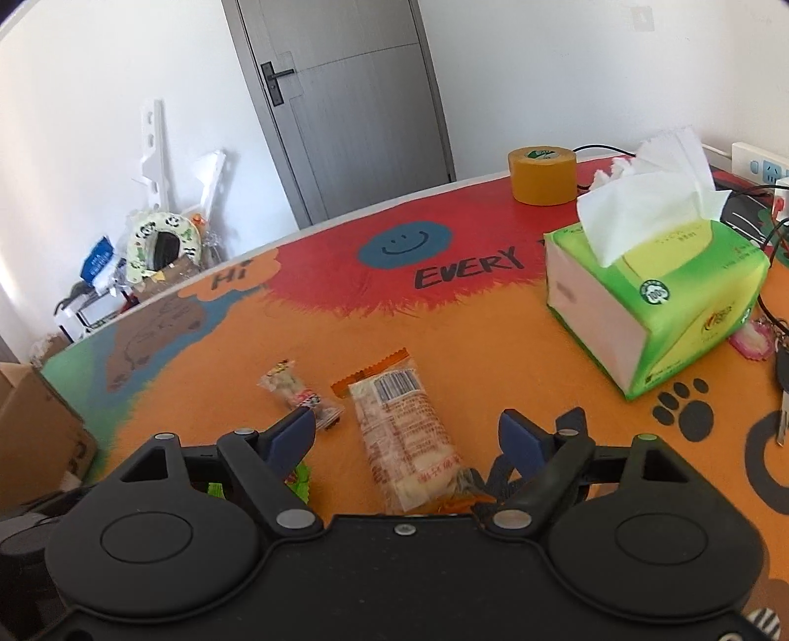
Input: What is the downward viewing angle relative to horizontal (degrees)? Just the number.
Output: 38
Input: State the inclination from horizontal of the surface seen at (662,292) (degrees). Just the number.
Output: 11
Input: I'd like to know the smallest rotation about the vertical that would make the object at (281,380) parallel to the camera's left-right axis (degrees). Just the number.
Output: 41
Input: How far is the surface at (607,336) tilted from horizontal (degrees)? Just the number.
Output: 89
